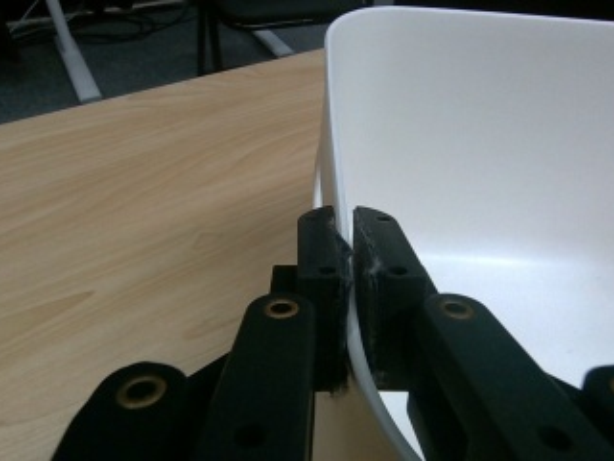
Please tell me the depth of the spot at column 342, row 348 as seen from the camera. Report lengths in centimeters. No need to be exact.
8
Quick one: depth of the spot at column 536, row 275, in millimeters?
251
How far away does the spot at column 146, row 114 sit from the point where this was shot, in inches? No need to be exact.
14
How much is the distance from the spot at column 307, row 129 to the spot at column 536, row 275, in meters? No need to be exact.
0.21
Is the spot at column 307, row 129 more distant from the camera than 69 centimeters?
No.
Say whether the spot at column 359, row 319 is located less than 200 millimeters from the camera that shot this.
Yes.
